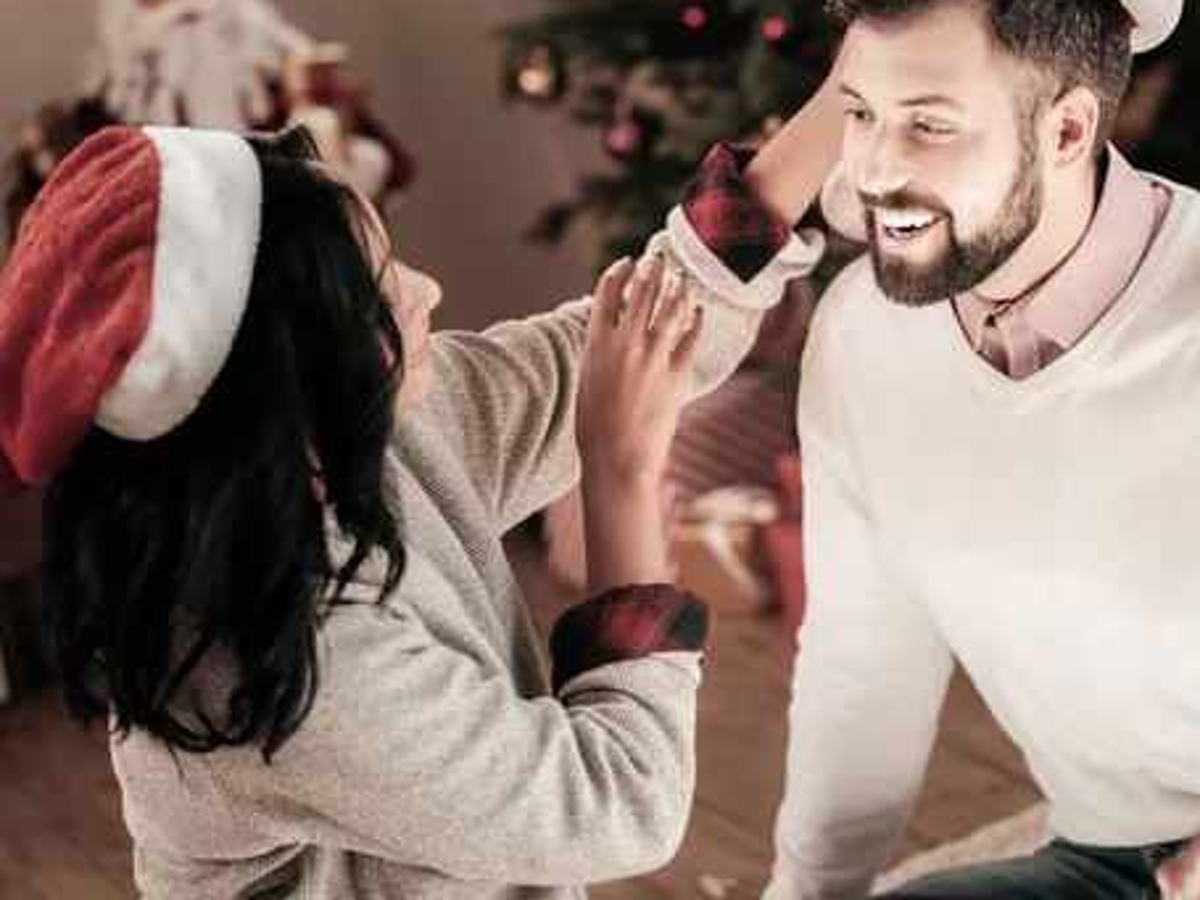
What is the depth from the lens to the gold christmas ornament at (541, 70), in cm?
297.1
